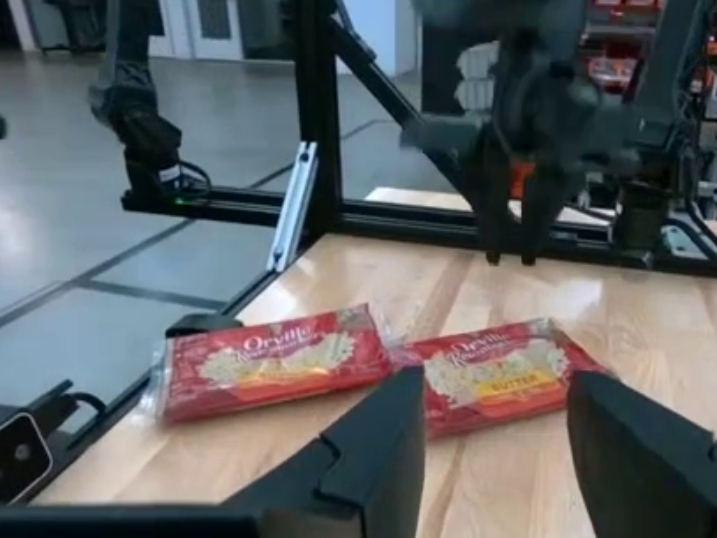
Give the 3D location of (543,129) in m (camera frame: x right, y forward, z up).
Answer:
(0.120, 0.360, 0.090)

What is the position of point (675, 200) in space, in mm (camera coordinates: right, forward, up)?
(332, 561, 73)

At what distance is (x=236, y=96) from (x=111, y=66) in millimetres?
4858

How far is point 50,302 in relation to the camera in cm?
239.6

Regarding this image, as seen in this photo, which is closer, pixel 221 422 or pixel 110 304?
pixel 221 422

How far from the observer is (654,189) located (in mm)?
555

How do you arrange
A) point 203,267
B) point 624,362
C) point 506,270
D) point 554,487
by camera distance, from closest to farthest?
point 554,487 → point 624,362 → point 506,270 → point 203,267

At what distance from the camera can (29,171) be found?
403.9 centimetres

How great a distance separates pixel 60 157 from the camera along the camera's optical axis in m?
4.304

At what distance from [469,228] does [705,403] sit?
1.091ft

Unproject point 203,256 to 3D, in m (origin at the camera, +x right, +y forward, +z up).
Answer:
(-0.696, 2.749, 0.054)

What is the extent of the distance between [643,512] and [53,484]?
371 mm

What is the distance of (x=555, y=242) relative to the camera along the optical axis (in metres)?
0.603

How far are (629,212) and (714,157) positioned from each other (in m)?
1.726

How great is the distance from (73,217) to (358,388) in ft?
10.564

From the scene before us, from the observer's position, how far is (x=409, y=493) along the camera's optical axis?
3.31 inches

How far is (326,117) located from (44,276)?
2.362 m

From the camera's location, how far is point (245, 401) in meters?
0.395

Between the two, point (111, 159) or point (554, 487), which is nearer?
point (554, 487)

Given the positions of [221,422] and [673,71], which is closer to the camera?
[221,422]

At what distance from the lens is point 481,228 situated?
411 millimetres

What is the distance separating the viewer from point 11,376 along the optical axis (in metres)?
1.947

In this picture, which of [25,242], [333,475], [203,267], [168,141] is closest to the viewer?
[333,475]
